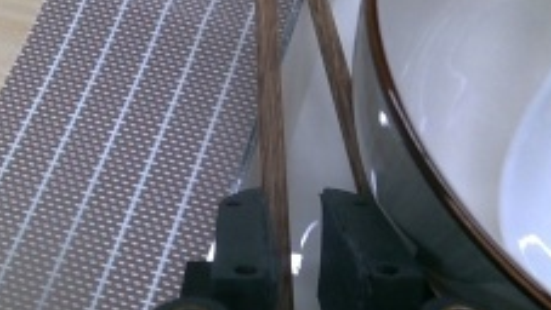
| nearer the camera, the mat located at <37, 248> or the spot at pixel <209, 47> | the mat located at <37, 248> |
| farther from lens, the spot at pixel <205, 47> or the spot at pixel <88, 291> | the spot at pixel <205, 47> |
| closest to lens, the spot at pixel <158, 286> or the spot at pixel <134, 88> | the spot at pixel <158, 286> |
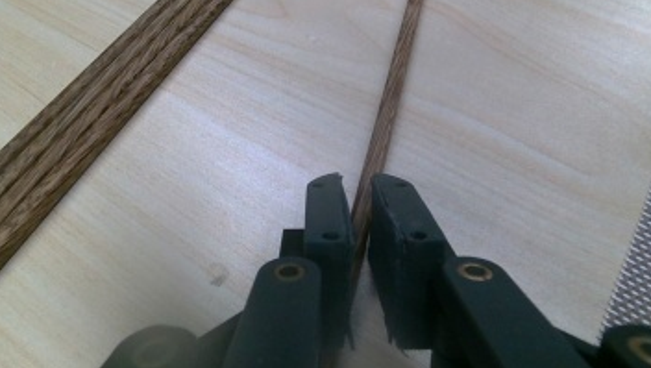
| nearer the camera, the spot at pixel <629, 10> or the spot at pixel <167, 254> | the spot at pixel <167, 254> |
| farther from lens, the spot at pixel <472, 0> or the spot at pixel <387, 161> | the spot at pixel <472, 0> |
